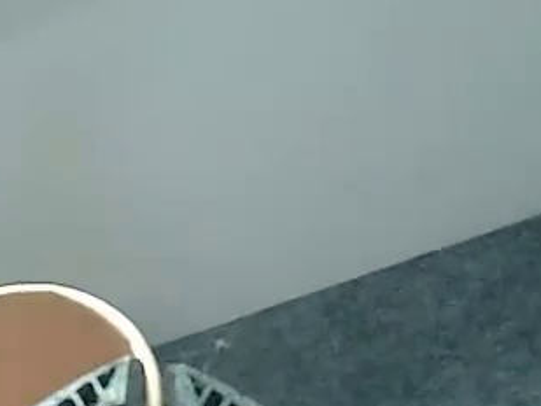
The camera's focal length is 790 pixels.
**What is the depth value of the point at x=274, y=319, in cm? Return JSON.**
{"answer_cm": 43.3}

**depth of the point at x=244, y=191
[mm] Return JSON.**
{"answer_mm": 361}

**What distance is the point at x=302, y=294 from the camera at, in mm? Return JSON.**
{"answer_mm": 421}

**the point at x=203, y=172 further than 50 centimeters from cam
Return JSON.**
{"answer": false}

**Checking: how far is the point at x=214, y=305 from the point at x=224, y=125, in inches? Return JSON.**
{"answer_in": 4.7}

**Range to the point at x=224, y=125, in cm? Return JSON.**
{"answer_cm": 33.2}

